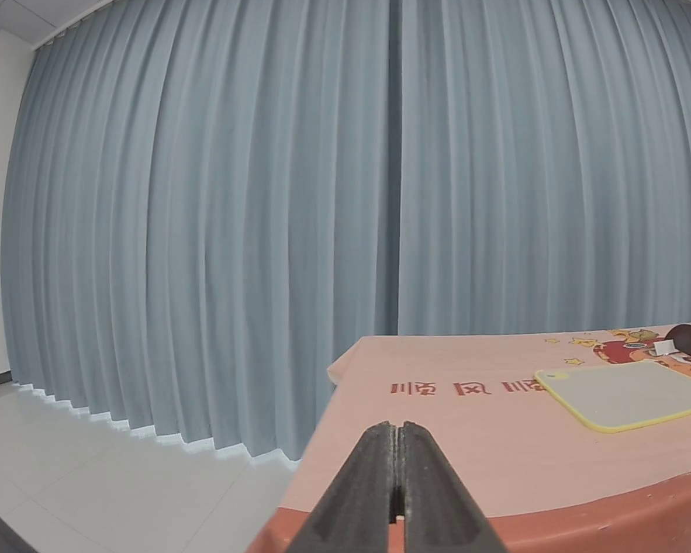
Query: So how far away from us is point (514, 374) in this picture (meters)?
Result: Somewhere near 0.433 m.
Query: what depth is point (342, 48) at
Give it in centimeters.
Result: The camera is 119.2 cm from point (342, 48).
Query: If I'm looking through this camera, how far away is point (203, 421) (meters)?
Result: Roughly 1.410 m.
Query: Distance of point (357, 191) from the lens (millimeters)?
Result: I'd estimate 1212 mm.
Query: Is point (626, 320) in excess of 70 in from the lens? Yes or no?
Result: no
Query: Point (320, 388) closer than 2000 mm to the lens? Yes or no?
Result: yes
